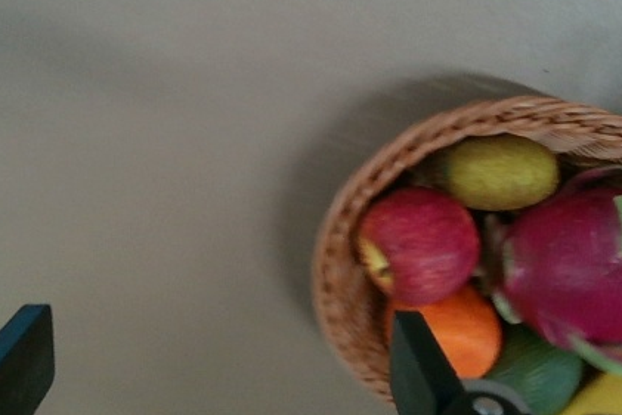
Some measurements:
- If this photo were flipped vertically, top to bottom, would the dragon fruit at 613,271 be on the right or left side of the red apple?
- Right
- If the orange fruit at 466,325 and the dragon fruit at 613,271 traded places, would the dragon fruit at 613,271 end up to the right or left of the orange fruit at 466,325?
- Left
- If your eyes travel up the frame, which of the red apple or the orange fruit at 466,325 is the final one they meet?
- The red apple
- To crop the red apple out of the photo while keeping the orange fruit at 466,325, which edge should you trim from: top or bottom?
- Top
